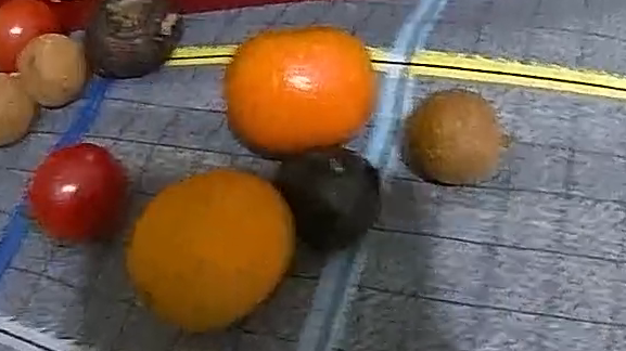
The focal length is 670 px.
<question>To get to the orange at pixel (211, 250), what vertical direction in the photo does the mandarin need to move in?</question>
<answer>Down.</answer>
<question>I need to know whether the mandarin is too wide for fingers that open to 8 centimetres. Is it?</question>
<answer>No.</answer>
